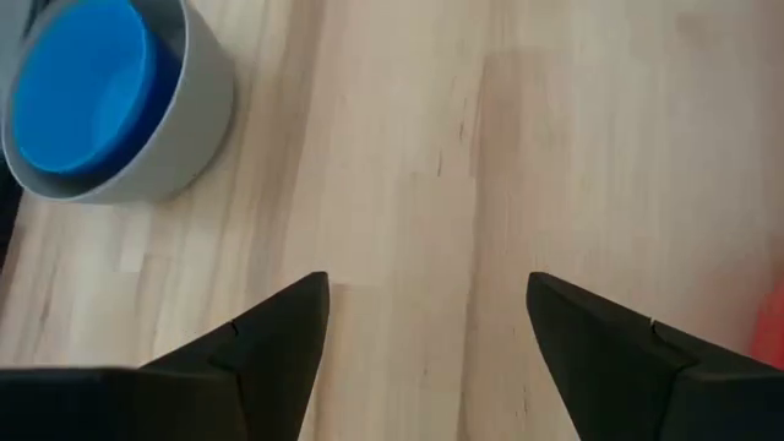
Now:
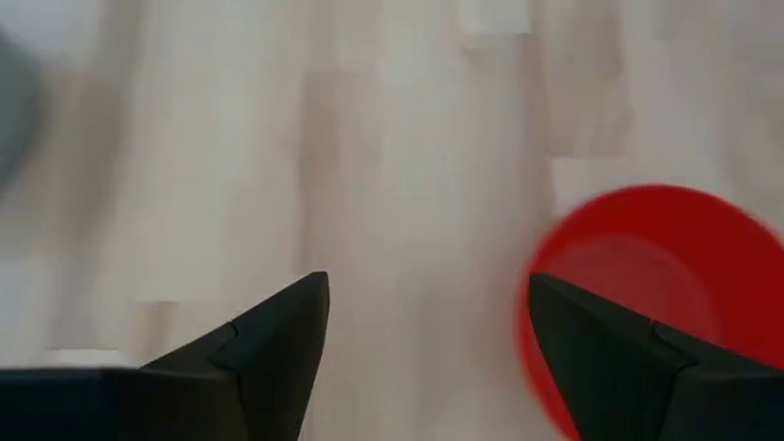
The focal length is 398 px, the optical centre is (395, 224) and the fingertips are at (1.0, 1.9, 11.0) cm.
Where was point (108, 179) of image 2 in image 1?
[292, 164]
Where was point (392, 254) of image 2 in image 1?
[580, 255]
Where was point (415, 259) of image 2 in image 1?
[609, 263]
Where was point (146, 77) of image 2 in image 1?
[326, 69]
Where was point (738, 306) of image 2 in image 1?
out of view
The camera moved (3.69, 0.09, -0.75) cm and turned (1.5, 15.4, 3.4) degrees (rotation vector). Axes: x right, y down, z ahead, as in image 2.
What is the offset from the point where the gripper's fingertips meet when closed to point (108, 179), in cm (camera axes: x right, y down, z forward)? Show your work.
In image 1: (292, 164)
Lens distortion: small
Corrected for the turn = (292, 164) rotated by (-1.5, -15.4, -3.4) degrees = (163, 179)
Disparity in x = 163 − 108 = 55 px
Pixels from centre = 163 − 395 = -232 px
Depth = (focal length × move right − pixels from centre × move ahead) ÷ disparity = (398 × 3.69 − (-232) × (-0.75)) ÷ 55 = (1468.62 − 174) ÷ 55 = 1294.62 ÷ 55 = 23.5 cm
Right of the camera ≈ -17.1 cm
Down from the camera ≈ -2.7 cm
Offset = (right, down, depth) − fingertips = (-17.1, -2.7, 23.5) − (1.0, 1.9, 11.0) = (-18.1, -4.6, 12.5) cm
Between the fingers? no
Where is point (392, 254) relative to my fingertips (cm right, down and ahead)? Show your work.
In image 1: (580, 255)
Lens distortion: small
Corrected for the turn = (580, 255) rotated by (-1.5, -15.4, -3.4) degrees = (464, 255)
Disparity in x = 464 − 392 = 72 px
Pixels from centre = 464 − 395 = 69 px
Depth = (focal length × move right − pixels from centre × move ahead) ÷ disparity = (398 × 3.69 − 69 × (-0.75)) ÷ 72 = (1468.62 − (-51.75)) ÷ 72 = 1520.37 ÷ 72 = 21.1 cm
Right of the camera = (x − centre x) × depth ÷ focal length = (392 − 395) × 21.1 ÷ 398 = -0.2 cm
Down from the camera = (y − centre y) × depth ÷ focal length = (254 − 224) × 21.1 ÷ 398 = 1.6 cm
Offset = (right, down, depth) − fingertips = (-0.2, 1.6, 21.1) − (1.0, 1.9, 11.0) = (-1.2, -0.3, 10.1) cm
Between the fingers? no
